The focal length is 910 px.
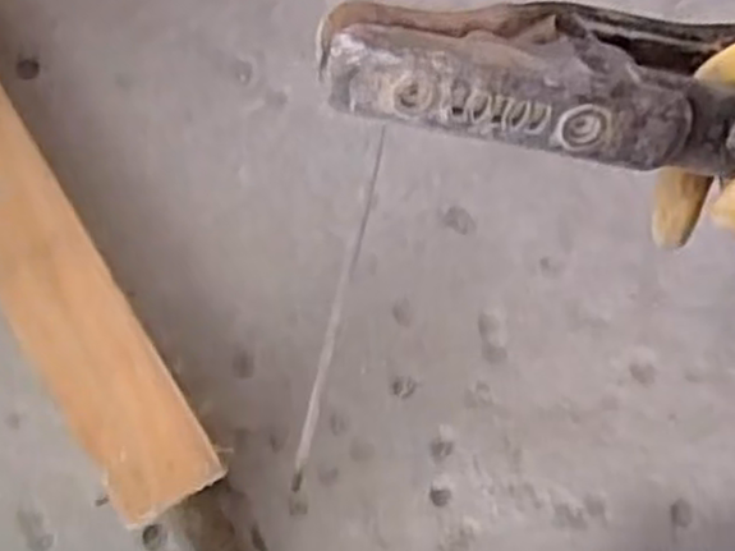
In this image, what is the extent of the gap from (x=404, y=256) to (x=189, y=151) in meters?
0.14

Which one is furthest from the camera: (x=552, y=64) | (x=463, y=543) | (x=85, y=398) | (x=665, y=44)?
(x=463, y=543)

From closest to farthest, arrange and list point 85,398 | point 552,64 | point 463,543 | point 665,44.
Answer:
point 552,64
point 665,44
point 85,398
point 463,543

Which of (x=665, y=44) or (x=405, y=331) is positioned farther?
(x=405, y=331)

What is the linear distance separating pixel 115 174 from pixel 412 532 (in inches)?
10.73

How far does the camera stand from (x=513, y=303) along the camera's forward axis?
0.56 metres

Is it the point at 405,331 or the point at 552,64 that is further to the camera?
the point at 405,331

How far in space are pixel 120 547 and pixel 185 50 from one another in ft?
0.96

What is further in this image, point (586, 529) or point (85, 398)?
point (586, 529)

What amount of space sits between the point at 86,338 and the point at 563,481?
11.28 inches

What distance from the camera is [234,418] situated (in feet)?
1.69

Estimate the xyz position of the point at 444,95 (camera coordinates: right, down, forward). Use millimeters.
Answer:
(27, -64, 329)

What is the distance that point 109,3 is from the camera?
0.54 m

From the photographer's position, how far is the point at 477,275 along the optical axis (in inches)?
21.98

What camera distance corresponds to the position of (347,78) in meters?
0.32

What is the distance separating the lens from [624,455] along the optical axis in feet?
1.79

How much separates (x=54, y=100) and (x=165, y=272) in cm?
12.0

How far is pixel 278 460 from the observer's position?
515 mm

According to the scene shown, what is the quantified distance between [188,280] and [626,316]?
266mm

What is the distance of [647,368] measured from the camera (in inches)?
21.88

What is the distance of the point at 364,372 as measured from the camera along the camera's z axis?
0.54 metres

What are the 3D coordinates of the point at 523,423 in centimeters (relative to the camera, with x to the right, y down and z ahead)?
(9.2, 8.8, 54.1)

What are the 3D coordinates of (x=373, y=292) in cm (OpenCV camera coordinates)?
(0.4, 1.0, 55.1)
